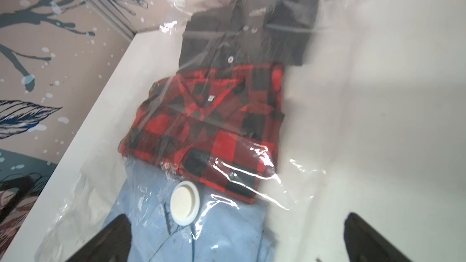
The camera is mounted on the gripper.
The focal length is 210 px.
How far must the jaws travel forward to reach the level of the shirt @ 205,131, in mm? About 219mm.
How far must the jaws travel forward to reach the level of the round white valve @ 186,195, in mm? About 145mm.
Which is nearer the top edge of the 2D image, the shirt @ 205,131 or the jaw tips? The shirt @ 205,131.
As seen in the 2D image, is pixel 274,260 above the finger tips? No.
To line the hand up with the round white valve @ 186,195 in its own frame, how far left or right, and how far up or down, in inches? Left: 2.6in; down: 5.9in.
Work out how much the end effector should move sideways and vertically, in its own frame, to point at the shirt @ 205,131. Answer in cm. Left: 4.6cm; down: 9.9cm.
